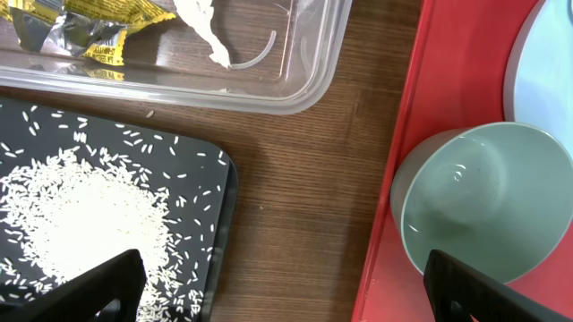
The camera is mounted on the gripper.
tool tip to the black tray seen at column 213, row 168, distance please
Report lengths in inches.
5.3 inches.
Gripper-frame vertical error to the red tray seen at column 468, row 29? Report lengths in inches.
Up by 2.6 inches.
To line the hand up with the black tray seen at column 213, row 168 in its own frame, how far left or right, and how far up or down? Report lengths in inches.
Left by 2.1 inches / down by 1.0 inches.
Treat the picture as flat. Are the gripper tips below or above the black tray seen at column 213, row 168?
Below.
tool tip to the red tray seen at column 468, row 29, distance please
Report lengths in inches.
8.5 inches.
